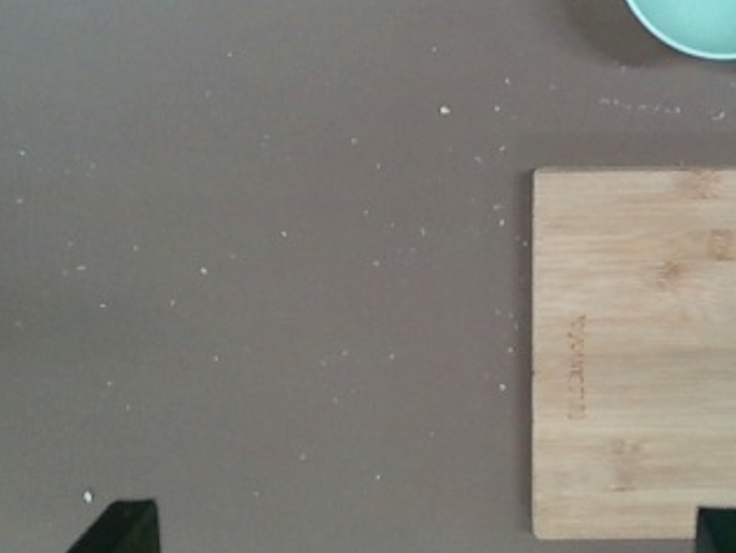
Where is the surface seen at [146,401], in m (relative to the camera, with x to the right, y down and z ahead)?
(-0.136, 0.077, 0.603)

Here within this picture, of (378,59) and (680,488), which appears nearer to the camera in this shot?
(378,59)

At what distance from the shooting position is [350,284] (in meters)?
0.56

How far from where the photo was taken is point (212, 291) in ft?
1.89

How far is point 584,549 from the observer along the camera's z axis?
59.5cm

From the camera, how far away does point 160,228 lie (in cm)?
56.8

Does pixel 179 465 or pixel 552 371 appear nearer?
pixel 552 371

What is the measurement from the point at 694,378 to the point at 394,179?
218 millimetres

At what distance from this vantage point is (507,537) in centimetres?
59.9

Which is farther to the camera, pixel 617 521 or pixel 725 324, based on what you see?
pixel 617 521

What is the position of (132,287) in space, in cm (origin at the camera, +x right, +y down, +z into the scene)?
(-14.1, 0.5, 58.1)

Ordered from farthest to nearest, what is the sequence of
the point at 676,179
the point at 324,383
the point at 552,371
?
1. the point at 324,383
2. the point at 552,371
3. the point at 676,179

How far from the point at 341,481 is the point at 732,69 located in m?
0.35

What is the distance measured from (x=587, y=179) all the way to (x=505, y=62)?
0.08 m

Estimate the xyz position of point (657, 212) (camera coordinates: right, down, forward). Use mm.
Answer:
(168, -37, 510)

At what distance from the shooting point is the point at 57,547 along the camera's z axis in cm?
64.3

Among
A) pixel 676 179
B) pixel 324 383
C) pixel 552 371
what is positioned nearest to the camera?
pixel 676 179

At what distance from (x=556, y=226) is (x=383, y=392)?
154 millimetres

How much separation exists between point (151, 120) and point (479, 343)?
0.24 m

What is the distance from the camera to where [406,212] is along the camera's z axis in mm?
544

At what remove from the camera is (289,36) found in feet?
1.72

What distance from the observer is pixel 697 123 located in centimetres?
50.5

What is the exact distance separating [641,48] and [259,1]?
22.1 cm
